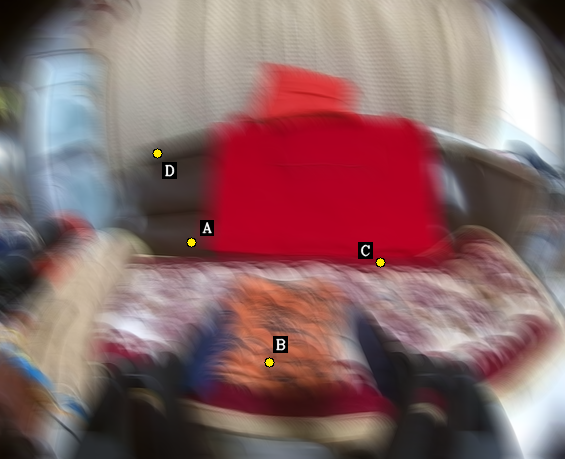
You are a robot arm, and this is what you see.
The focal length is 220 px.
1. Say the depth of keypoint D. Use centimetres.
79.4
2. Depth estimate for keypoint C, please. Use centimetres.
61.2
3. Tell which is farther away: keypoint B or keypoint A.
keypoint A
